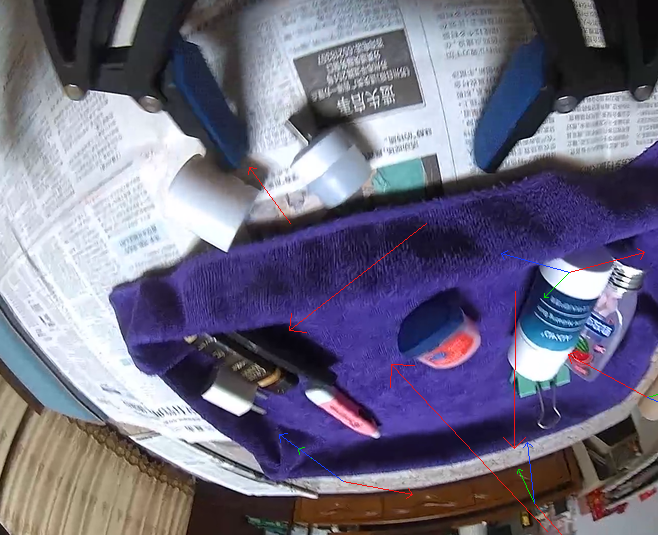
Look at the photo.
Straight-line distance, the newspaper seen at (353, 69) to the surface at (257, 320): 0.101 m.
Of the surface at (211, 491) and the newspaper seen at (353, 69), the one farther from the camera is the surface at (211, 491).
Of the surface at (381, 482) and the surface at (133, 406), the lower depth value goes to the surface at (133, 406).
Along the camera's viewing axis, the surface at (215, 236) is 0.108 m out.
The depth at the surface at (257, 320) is 0.118 m.
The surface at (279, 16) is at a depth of 0.084 m.
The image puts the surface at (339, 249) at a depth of 0.115 m.
